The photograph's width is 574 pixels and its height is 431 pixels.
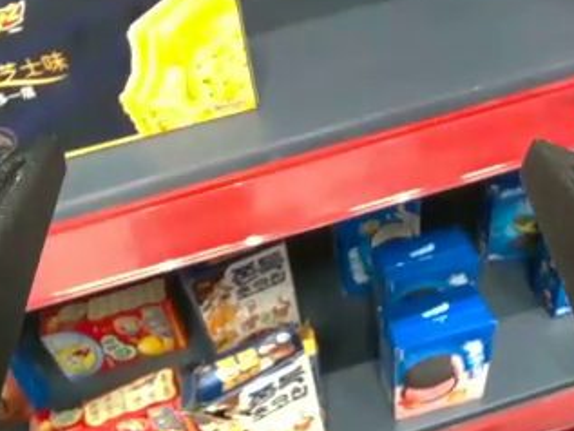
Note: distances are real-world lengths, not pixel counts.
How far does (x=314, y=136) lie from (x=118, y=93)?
0.111 m

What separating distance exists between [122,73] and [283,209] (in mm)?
114

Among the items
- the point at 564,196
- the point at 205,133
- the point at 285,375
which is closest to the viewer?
the point at 564,196

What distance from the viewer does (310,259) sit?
30.92 inches

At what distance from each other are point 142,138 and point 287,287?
0.353m

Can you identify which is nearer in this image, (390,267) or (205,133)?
(205,133)

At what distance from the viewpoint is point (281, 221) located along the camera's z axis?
327 millimetres

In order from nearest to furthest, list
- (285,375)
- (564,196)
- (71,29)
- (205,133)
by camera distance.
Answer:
(564,196) → (71,29) → (205,133) → (285,375)

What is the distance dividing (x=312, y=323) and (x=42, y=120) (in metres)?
0.479

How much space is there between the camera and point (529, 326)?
69.5cm

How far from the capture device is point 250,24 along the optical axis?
42.2 cm

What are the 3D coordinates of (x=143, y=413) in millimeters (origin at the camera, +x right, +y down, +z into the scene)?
(-142, 195, 581)

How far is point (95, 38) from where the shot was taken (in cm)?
29.4

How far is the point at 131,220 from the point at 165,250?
25 mm

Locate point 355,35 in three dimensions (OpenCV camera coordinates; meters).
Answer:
(0.045, -0.121, 0.396)

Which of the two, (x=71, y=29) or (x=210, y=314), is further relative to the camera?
(x=210, y=314)

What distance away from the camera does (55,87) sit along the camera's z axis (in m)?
0.304

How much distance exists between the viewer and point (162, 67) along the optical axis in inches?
12.41

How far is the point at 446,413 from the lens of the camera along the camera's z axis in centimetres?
63.7

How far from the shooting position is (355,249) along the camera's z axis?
0.714 m

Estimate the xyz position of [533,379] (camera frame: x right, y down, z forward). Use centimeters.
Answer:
(26.0, 17.4, 65.4)

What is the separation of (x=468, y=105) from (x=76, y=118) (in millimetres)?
220

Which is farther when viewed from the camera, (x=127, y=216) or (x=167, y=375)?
(x=167, y=375)
